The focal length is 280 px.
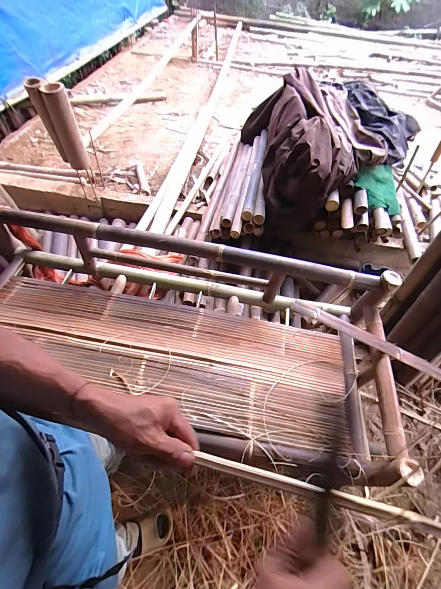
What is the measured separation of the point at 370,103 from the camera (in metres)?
1.69

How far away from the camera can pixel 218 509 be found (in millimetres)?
1064

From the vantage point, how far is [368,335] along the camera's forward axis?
1020 millimetres

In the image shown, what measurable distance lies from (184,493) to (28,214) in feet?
4.11

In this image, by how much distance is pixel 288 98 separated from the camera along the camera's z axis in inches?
57.26

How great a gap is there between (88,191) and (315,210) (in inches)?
54.56

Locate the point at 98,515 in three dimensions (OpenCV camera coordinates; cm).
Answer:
(-17.9, 32.4, 41.6)

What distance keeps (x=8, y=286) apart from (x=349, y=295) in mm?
1786

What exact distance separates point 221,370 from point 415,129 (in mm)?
1857

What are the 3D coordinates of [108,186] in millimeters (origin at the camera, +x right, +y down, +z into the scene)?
(-744, -715, 1878)

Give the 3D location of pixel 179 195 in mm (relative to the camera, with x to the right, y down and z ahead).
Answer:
(-273, -664, 1893)

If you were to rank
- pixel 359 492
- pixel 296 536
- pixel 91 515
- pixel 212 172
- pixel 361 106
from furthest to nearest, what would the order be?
pixel 212 172
pixel 361 106
pixel 359 492
pixel 91 515
pixel 296 536

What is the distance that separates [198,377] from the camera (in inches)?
41.15

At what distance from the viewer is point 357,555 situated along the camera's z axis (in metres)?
1.04

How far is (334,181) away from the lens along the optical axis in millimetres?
1364

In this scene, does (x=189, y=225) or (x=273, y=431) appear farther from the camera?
(x=189, y=225)

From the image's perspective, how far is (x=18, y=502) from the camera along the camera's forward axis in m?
0.30

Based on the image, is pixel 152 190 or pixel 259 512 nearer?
pixel 259 512

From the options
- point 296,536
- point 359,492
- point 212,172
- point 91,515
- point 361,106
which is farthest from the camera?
point 212,172

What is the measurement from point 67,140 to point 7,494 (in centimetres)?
157.3

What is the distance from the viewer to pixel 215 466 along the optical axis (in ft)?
1.06

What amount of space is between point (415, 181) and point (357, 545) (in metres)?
2.17

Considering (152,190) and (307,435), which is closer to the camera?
(307,435)
